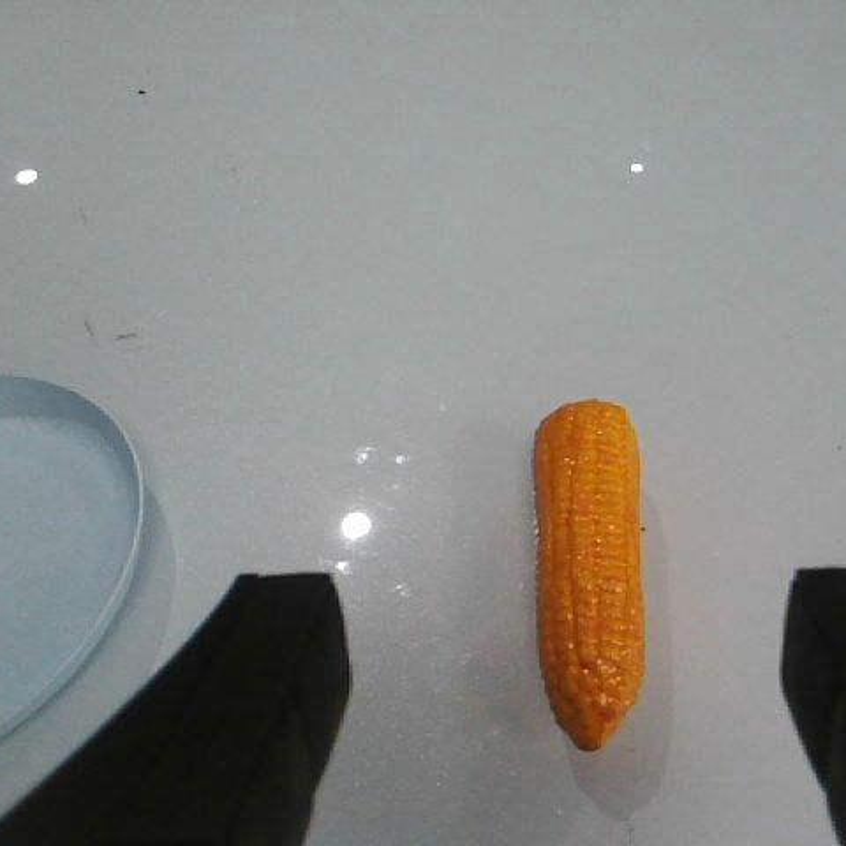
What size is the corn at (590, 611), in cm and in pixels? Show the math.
True size: about 13.3 cm
Edges: (586, 400), (593, 749)
Apparent size = sqrt((593 - 586)^2 + (749 - 400)^2) = 349 px
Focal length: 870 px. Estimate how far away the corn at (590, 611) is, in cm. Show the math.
Distance = focal length * true size / apparent size = 870 * 13.3 / 349 = 33.2 cm
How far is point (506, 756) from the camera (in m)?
0.314
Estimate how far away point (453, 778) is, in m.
0.310
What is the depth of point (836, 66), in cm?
58.1
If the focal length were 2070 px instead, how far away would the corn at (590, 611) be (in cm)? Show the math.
Distance = focal length * true size / apparent size = 2070 * 13.3 / 349 = 78.9 cm
